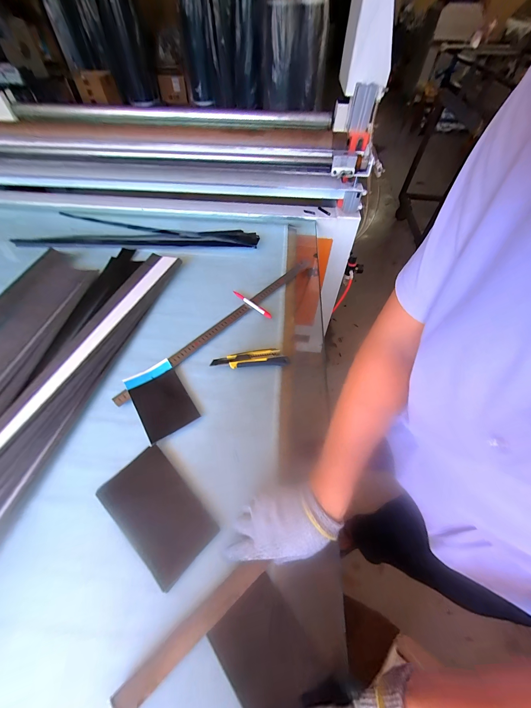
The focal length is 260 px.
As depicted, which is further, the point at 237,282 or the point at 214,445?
the point at 237,282

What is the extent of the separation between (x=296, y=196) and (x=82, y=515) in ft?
3.493

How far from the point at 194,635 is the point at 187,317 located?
0.569 m

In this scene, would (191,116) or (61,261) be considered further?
(191,116)

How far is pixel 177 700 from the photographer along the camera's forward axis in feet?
1.000

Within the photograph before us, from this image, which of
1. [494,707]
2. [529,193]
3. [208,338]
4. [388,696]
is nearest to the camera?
[529,193]

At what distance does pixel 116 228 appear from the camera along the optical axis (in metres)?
0.921

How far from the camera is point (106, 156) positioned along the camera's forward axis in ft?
2.980

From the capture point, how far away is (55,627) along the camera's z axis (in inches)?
13.51

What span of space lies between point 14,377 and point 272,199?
93.9cm

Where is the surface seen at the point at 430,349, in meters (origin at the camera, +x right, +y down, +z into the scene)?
(0.150, -0.005, 0.240)

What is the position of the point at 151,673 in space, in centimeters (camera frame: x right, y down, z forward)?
(-13.3, 37.0, 30.4)

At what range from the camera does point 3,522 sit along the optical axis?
399mm

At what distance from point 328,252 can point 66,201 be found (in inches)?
42.14

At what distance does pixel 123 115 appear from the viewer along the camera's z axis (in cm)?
137.9

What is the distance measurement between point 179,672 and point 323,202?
1.226 meters

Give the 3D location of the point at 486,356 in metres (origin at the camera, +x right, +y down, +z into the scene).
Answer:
(0.157, 0.002, 0.186)

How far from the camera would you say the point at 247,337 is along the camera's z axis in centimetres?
62.7

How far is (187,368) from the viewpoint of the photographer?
57.0 cm

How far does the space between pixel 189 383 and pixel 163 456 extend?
15.3 centimetres

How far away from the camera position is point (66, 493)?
42.6cm

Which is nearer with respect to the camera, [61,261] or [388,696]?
[388,696]

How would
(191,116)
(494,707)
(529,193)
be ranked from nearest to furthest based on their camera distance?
(529,193) < (494,707) < (191,116)
